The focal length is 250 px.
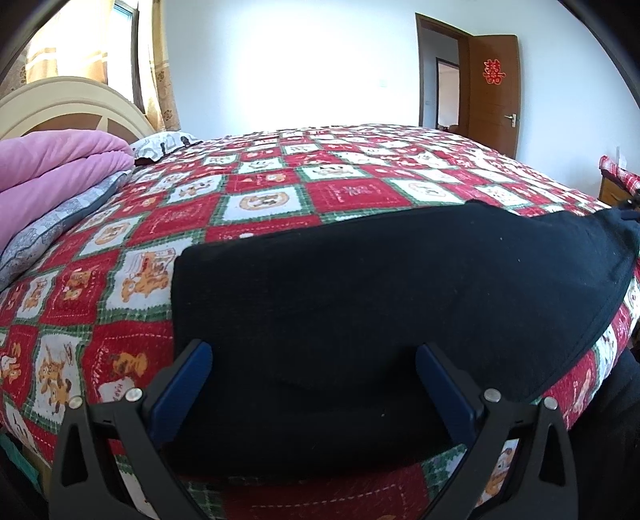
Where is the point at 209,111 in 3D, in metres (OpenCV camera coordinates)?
(-0.936, -1.468, 1.721)

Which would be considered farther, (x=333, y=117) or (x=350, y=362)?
(x=333, y=117)

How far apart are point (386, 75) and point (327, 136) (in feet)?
6.40

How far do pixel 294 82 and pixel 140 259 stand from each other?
2329 mm

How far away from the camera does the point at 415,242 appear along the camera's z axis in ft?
0.46

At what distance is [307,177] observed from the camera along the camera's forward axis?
304 mm

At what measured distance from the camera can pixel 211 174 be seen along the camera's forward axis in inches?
13.95

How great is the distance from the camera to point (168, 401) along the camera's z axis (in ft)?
0.21

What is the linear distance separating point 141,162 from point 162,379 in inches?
37.92

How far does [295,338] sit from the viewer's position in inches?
4.18

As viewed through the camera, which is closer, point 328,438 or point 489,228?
point 328,438

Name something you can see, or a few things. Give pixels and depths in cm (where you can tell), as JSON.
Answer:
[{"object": "pink blanket", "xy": [52, 164]}, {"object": "pants", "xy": [380, 304], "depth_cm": 11.7}]

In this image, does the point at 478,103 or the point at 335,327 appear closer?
the point at 335,327

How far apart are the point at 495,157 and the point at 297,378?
97.8cm

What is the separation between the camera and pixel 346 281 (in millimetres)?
123

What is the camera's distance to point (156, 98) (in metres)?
1.07

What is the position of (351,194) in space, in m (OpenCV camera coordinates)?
(0.040, -0.081, 0.241)

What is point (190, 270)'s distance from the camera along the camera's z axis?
12.5cm
